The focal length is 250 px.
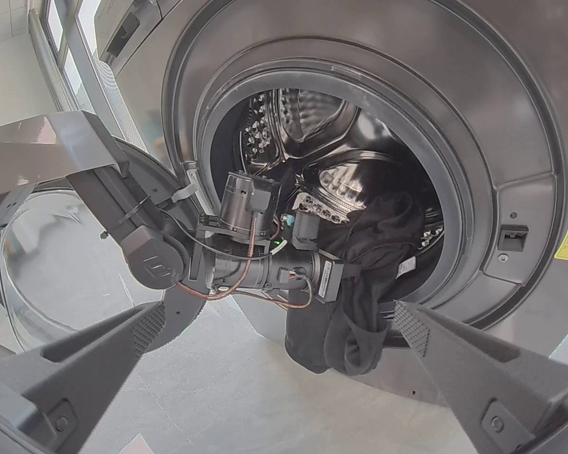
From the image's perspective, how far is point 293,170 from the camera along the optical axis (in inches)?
23.72

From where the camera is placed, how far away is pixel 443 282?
21.2 centimetres

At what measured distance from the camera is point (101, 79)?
161.5 centimetres

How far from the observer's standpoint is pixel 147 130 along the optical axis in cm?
33.5

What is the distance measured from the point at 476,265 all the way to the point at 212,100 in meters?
0.296

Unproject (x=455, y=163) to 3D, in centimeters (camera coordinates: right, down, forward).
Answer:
(11.7, -3.8, 14.3)

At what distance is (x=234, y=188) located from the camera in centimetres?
23.1

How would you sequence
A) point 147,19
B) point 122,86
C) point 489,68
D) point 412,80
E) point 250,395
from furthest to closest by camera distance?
1. point 250,395
2. point 122,86
3. point 147,19
4. point 412,80
5. point 489,68

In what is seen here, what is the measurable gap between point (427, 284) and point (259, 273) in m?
0.169

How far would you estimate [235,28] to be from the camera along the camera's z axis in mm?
157

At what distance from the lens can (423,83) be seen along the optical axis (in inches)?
4.85

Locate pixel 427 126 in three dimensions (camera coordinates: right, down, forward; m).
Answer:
(0.094, -0.062, 0.137)

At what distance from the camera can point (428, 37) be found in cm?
10.1

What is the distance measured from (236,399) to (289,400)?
0.440 ft

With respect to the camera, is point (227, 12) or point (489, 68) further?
point (227, 12)

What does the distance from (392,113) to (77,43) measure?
291.0 centimetres

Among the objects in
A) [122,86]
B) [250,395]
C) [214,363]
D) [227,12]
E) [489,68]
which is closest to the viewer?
[489,68]

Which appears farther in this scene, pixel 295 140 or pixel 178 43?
pixel 295 140

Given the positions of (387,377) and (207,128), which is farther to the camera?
(387,377)

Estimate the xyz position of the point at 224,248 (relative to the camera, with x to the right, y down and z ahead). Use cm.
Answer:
(-5.7, 2.2, 23.6)

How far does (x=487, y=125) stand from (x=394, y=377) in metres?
0.444

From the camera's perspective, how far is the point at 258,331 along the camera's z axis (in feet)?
2.199

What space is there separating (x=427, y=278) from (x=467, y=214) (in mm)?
112
